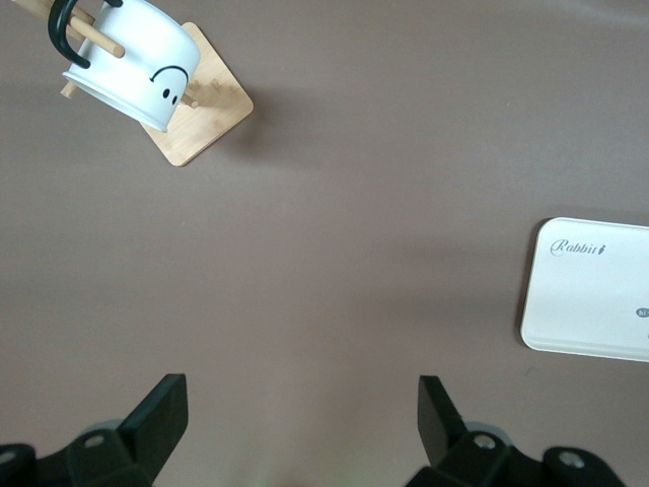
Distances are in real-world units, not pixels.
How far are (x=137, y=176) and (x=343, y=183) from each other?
333mm

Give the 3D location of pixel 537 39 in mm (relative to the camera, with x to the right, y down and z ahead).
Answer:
(321, -319, 595)

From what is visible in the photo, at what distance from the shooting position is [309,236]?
639mm

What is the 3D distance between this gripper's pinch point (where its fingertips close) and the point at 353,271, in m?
0.48

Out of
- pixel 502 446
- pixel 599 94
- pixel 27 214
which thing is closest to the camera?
pixel 502 446

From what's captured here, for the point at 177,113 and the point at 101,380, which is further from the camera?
the point at 101,380

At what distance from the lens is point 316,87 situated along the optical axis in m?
0.61

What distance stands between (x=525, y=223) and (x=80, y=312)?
0.75 metres

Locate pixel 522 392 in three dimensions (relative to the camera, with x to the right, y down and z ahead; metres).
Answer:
(0.333, 0.246, 0.665)

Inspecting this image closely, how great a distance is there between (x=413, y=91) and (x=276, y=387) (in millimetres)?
533

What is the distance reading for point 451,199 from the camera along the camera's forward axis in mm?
627

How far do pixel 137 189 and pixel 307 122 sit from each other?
296mm

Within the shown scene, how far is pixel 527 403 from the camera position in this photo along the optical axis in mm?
667

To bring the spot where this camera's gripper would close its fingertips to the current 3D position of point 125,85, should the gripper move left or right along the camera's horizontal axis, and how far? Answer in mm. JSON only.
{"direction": "left", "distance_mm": 163}

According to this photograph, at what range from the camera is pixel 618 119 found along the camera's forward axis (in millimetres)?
607

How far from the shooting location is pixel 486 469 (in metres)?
0.09

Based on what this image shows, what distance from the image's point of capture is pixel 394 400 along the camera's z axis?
67.1cm

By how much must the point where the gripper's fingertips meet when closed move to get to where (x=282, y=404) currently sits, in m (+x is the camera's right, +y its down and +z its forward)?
(-0.068, 0.208, 0.512)

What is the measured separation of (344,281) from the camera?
647 millimetres

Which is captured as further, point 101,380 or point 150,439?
point 101,380

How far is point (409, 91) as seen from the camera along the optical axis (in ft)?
2.00

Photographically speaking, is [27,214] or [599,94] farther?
[27,214]

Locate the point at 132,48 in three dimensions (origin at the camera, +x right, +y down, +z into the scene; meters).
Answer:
(-0.165, -0.168, 0.328)

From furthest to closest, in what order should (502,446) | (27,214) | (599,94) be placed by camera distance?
1. (27,214)
2. (599,94)
3. (502,446)

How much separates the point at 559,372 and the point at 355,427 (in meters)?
0.36

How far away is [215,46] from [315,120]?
192 millimetres

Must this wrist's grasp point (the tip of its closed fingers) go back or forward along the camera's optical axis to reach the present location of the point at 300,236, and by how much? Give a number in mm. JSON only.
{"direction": "forward", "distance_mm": 475}
